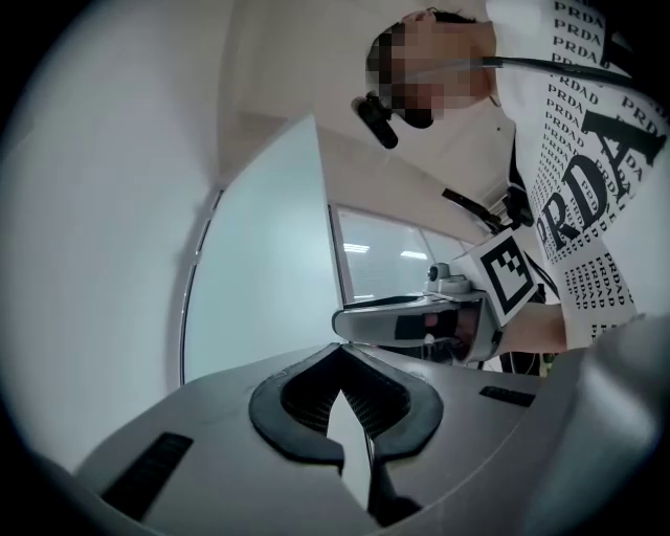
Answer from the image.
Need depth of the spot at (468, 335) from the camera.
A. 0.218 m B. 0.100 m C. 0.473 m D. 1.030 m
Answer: B. 0.100 m
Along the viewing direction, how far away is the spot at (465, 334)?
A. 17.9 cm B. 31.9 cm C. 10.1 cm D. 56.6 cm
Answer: C. 10.1 cm
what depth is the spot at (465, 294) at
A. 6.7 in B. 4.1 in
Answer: B. 4.1 in
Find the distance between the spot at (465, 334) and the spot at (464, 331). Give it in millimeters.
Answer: 3 mm
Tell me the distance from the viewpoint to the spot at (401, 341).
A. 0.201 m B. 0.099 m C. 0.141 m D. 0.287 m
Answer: B. 0.099 m
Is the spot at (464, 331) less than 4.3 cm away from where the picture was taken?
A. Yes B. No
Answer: B. No
